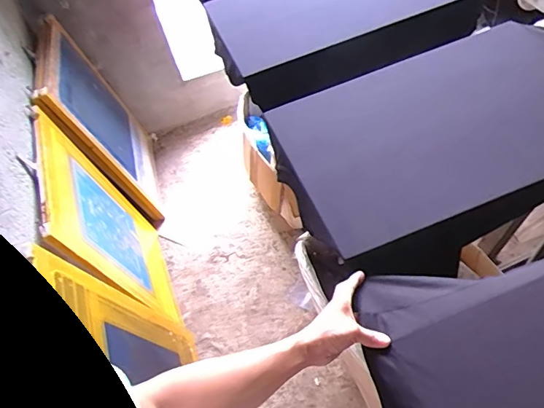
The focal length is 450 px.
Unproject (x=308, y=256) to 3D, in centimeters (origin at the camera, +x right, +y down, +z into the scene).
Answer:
(12.1, 17.7, 149.9)

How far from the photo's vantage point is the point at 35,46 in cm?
178.0

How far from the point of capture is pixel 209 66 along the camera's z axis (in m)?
2.741

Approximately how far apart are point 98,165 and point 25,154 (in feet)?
1.654

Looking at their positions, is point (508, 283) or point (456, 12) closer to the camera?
point (508, 283)

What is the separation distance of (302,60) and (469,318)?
75.9 centimetres

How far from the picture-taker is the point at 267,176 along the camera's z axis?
1.904 meters

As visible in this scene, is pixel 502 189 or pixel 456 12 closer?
pixel 502 189

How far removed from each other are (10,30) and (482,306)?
1778 millimetres

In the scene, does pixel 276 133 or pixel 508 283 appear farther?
pixel 276 133

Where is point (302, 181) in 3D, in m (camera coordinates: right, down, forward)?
(0.060, -0.043, 0.860)

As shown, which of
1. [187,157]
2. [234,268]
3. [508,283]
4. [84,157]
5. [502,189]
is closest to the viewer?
[508,283]

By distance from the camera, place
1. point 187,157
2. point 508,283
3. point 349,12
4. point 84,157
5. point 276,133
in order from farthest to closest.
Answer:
point 187,157, point 84,157, point 349,12, point 276,133, point 508,283

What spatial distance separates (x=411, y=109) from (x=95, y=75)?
1.844 metres

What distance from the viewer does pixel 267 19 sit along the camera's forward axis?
1154 millimetres

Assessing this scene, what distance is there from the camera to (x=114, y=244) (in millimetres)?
1529

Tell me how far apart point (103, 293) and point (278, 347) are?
77.1 cm

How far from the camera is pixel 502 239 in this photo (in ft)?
4.404

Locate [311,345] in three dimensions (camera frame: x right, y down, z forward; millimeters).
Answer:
(53, 194, 613)

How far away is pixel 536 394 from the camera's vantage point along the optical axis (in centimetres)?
57.5

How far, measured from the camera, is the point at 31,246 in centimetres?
105.4

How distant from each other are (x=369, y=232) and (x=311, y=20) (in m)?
0.620

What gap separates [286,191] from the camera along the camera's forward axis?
1.804 meters
